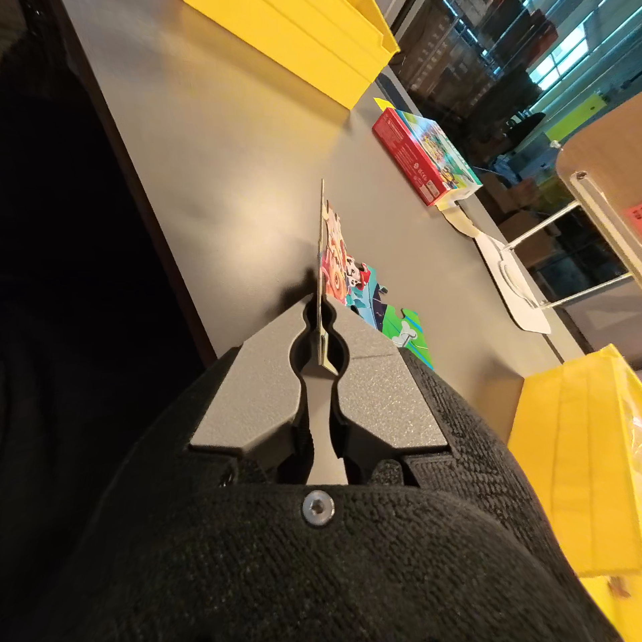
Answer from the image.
Question: Find the depth of the surface at (537, 180).
Answer: 364.5 centimetres

Question: i need the depth for the surface at (13, 36)
Answer: 92.7 centimetres

Question: distance from camera to the surface at (379, 48)?
Answer: 38.8 centimetres

Question: The surface at (464, 315) vs the surface at (420, 428): is the first one farther from the camera?
Answer: yep

Question: Find the distance between the surface at (207, 128) and the camera.
Answer: 25.7 centimetres

Question: Not the pixel distance, the real one: how far is the surface at (462, 138) from the surface at (420, 428)?
Answer: 473.6 centimetres

Question: What depth would a depth sensor at the camera report for the surface at (462, 138)?
Answer: 363.0 centimetres

